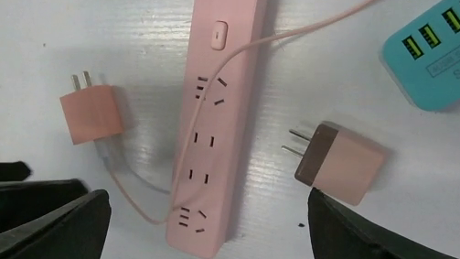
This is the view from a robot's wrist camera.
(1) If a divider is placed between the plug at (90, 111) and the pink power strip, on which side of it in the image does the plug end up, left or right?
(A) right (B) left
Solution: B
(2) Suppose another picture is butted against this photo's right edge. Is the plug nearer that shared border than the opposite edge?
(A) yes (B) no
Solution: B
